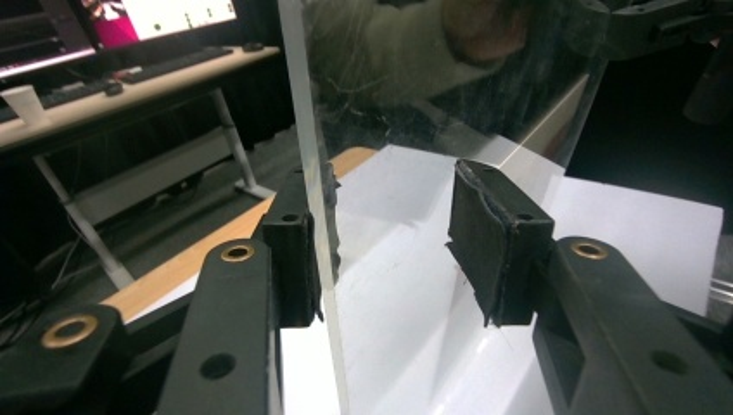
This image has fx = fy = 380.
Comparing the point at (699, 360) and the desk at pixel (130, 92), the smaller distance from the camera belongs to the point at (699, 360).
Along the camera's viewing axis, the point at (144, 210) is 2095 mm out.
In this image, the depth of the point at (280, 229) is roughly 80 mm.
In this image, the depth of the point at (640, 300) is roughly 61 mm.
Seen from the camera, the point at (497, 393) lies at a depth of 305 mm.
Measured in 3D, the distance from the point at (699, 360) to the point at (497, 393) is 295 mm.
From the viewpoint of this photo, the point at (229, 210) is 2006 mm away.
The image puts the point at (47, 229) at a depth of 1545 mm.
